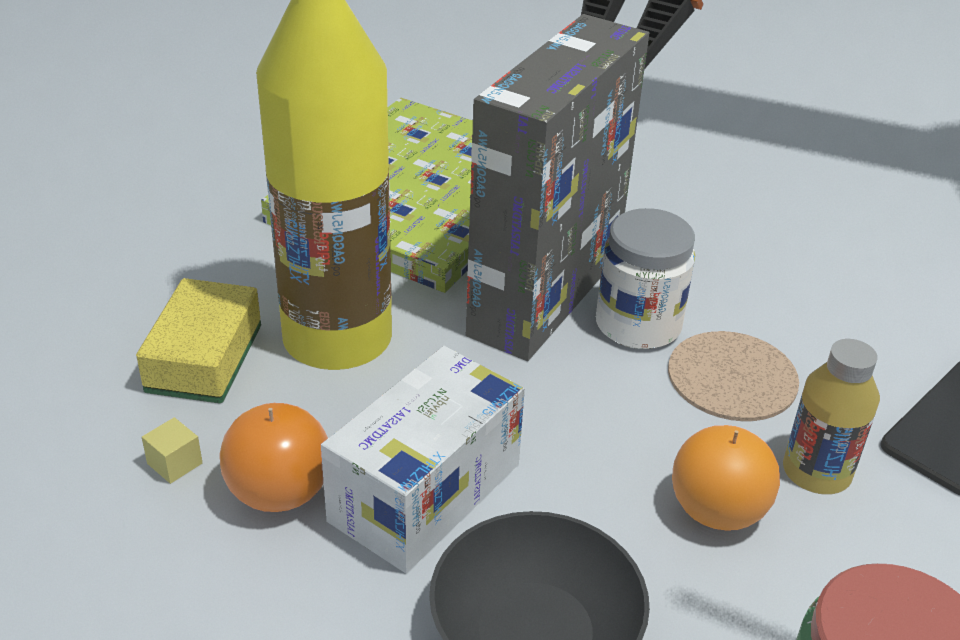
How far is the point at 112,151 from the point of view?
44.54 inches

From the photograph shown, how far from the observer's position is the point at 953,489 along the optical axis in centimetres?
81.2

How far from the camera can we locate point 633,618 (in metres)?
0.692

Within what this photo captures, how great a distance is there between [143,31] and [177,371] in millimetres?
640

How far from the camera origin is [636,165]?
1144mm

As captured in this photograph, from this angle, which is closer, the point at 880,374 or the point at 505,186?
the point at 505,186

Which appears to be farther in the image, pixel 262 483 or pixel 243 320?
pixel 243 320

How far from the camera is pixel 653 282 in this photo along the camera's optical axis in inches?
34.46

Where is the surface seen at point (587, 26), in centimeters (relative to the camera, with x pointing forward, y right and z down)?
(88.9, 8.3, -22.7)

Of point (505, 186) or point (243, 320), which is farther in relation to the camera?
point (243, 320)

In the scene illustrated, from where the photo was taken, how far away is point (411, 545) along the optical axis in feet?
2.400

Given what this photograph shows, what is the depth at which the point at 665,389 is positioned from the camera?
35.00 inches

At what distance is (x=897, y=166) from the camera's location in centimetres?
115.9

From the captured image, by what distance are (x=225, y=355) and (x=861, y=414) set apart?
45.1cm

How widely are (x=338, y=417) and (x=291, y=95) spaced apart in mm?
243

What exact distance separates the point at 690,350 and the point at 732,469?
0.192 m

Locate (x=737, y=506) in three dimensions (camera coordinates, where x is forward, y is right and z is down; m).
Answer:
(0.743, 0.166, 0.120)
